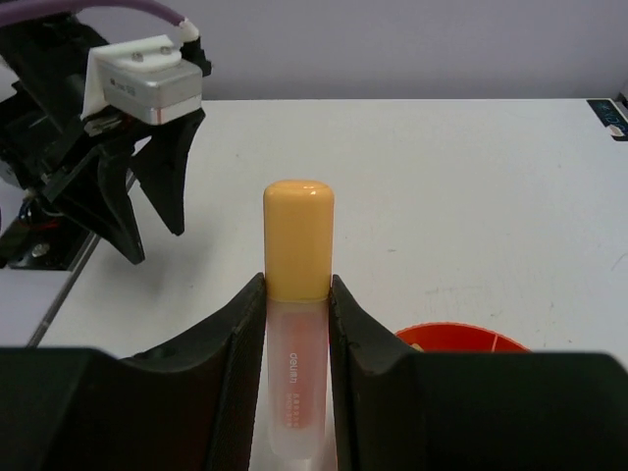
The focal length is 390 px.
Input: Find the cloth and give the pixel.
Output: I'd need a view that shows the cloth, and this one doesn't.
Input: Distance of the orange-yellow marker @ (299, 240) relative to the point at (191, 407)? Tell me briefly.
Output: A string stretched from the point at (191, 407) to the orange-yellow marker @ (299, 240) would measure 3.1 inches.
